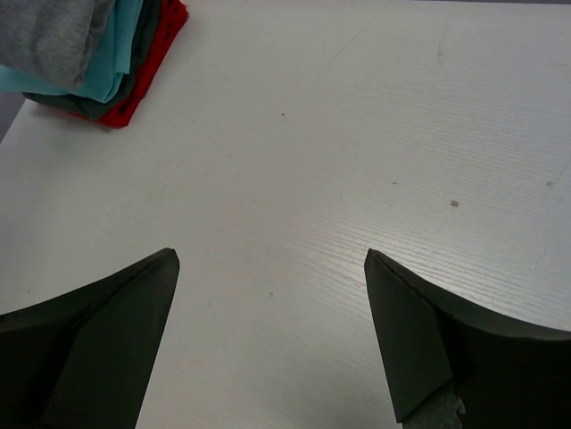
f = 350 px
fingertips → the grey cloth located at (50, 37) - 41 cm
